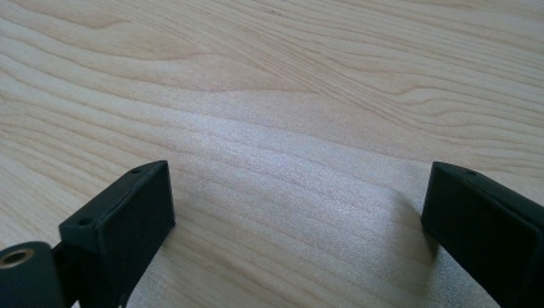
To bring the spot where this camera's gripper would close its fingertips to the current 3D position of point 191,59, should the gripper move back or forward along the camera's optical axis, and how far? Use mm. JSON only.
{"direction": "forward", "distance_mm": 22}

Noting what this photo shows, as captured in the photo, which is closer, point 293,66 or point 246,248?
point 246,248

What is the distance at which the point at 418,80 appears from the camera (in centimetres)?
12.7

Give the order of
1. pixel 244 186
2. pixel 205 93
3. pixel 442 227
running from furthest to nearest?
pixel 205 93 > pixel 244 186 > pixel 442 227

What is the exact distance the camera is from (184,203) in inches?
3.98

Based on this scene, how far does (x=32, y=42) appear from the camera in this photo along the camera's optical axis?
14.1cm

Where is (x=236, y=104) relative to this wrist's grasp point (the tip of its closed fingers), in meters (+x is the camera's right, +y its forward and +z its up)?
(-0.024, 0.009, 0.028)

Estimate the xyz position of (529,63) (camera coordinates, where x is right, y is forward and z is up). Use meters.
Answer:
(0.123, 0.132, 0.043)

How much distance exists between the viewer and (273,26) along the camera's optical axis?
0.475 ft

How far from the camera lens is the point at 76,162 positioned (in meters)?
0.109

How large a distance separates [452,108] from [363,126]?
0.041 meters

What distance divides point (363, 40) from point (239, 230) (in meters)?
0.110

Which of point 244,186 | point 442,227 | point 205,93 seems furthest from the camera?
point 205,93

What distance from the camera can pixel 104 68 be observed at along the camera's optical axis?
13.2 cm

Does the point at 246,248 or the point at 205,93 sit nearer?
the point at 246,248

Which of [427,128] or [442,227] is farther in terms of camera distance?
[427,128]

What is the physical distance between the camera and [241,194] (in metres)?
0.102

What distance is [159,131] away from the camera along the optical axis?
0.378 ft

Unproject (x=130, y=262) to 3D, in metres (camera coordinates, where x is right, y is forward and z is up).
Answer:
(-0.033, 0.065, -0.026)

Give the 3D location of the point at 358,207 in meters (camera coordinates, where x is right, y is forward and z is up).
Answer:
(0.031, 0.100, -0.019)

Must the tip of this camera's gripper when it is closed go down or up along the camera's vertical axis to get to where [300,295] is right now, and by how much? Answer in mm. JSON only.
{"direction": "down", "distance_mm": 38}

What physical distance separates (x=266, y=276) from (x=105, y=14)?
157 mm

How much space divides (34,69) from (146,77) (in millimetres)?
56

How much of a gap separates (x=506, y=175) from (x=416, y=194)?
0.121 feet

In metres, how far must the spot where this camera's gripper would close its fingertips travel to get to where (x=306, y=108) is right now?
0.028

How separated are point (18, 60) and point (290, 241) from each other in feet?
0.508

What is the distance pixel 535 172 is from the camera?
10.6 cm
